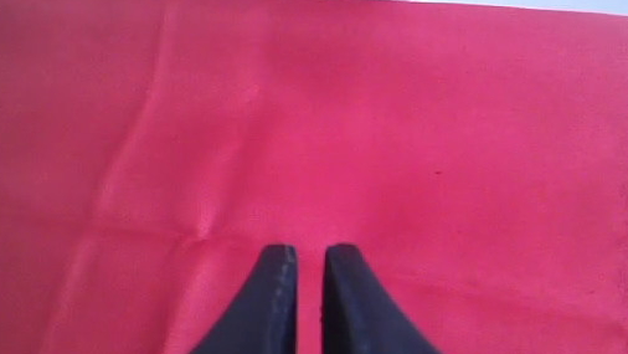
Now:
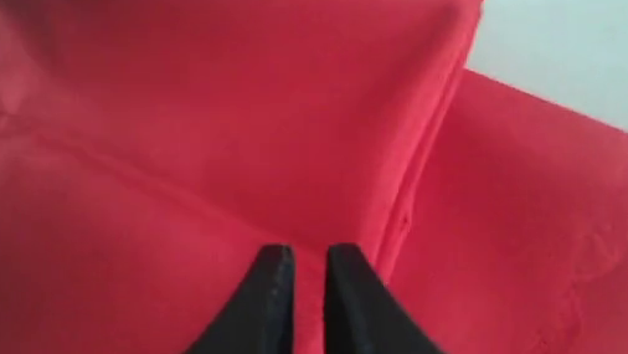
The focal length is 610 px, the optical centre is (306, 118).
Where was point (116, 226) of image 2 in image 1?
[70, 253]
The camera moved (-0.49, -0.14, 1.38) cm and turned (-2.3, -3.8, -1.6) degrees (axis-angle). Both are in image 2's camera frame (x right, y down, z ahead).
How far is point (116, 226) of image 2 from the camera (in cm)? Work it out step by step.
Same point in image 1: (70, 253)
Lens distortion: small
With the camera's turn undone = (70, 253) rotated by (2.3, 3.8, 1.6) degrees = (114, 219)
Shift in y = 219 - 226 = -7 px, too small to triangulate
Depth by eye ≈ 26.6 cm
